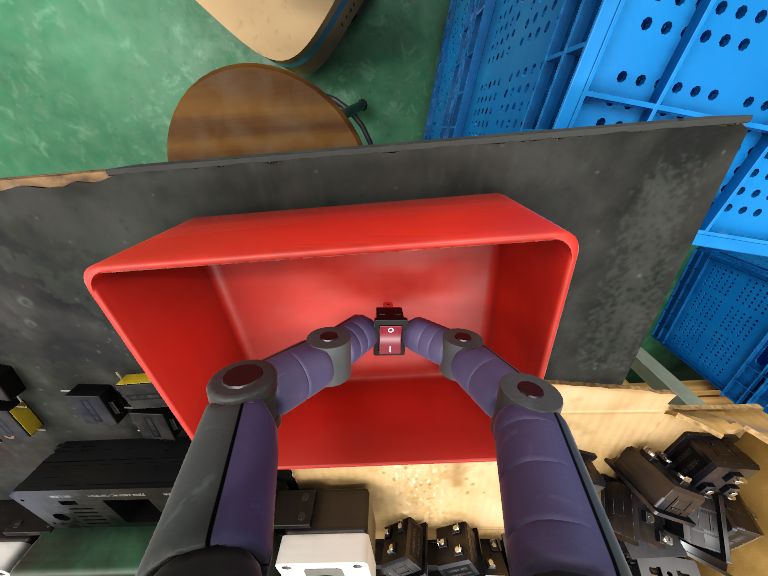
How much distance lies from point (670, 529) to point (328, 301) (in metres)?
0.329

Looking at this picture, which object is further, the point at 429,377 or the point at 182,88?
the point at 182,88

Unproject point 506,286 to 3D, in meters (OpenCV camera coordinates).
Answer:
(0.060, -0.001, 0.139)

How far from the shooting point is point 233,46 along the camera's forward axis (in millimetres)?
691

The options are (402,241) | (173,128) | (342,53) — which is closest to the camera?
(402,241)

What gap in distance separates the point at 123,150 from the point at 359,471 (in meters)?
1.067

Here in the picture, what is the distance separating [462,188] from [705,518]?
0.316 metres

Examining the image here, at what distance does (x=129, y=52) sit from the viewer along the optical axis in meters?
0.697

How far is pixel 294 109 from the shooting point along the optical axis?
374mm

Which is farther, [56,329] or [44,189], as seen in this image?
[56,329]

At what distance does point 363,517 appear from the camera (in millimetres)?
235

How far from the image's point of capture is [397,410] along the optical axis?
0.556ft

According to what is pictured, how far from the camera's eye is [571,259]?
88 millimetres

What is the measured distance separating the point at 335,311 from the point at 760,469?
34.0cm

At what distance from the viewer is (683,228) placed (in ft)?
0.472

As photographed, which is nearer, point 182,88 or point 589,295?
point 589,295

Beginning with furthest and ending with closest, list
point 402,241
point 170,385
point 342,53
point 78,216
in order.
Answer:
point 342,53
point 78,216
point 170,385
point 402,241

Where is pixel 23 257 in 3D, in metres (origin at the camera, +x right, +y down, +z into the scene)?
(-0.197, -0.017, 0.154)

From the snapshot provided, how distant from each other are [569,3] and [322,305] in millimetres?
258

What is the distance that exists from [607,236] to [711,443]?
0.693 ft

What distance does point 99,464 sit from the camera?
220mm

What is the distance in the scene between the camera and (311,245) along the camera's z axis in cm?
9.0

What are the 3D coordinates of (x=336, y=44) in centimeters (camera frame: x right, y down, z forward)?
(-11.2, -57.5, 66.8)
